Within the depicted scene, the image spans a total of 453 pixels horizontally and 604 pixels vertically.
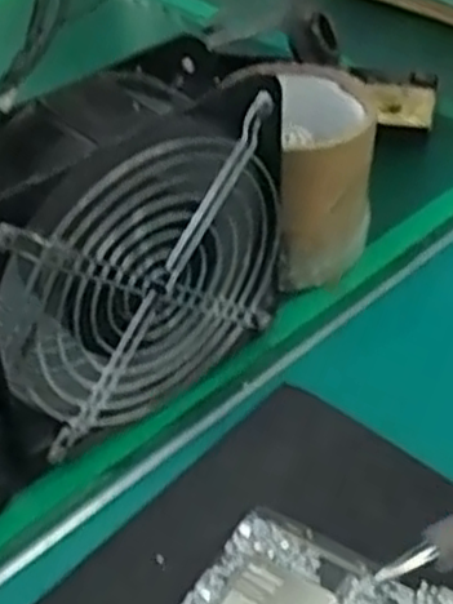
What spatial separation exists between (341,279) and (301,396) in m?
0.086

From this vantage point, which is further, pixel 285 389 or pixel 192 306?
pixel 285 389

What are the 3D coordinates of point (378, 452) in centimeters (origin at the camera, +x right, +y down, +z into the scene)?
(6.9, 6.8, 41.4)

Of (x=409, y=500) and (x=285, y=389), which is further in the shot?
(x=285, y=389)

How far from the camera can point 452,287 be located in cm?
55.3

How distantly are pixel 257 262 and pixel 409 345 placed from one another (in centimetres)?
15.6

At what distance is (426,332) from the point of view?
54.1 cm

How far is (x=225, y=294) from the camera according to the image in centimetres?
41.3

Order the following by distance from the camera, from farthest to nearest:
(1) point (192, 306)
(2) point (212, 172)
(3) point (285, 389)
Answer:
(3) point (285, 389) > (1) point (192, 306) > (2) point (212, 172)

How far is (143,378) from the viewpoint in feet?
1.328

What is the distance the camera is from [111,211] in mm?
337

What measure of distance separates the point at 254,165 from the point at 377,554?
0.174 metres

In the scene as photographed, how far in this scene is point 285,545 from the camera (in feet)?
1.226

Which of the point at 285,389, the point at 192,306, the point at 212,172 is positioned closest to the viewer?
the point at 212,172

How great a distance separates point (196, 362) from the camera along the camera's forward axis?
424mm

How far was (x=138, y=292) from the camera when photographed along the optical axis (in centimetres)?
37.1

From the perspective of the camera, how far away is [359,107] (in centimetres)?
47.0

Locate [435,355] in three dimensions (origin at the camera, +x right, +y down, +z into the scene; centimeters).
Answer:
(12.1, 3.1, 53.6)

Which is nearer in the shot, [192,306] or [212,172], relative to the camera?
[212,172]

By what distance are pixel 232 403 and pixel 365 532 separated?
0.302 feet

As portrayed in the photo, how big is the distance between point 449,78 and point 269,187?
43.4cm

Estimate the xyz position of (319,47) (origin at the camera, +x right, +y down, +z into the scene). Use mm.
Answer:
(58, -161, 575)

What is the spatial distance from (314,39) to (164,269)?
0.261m
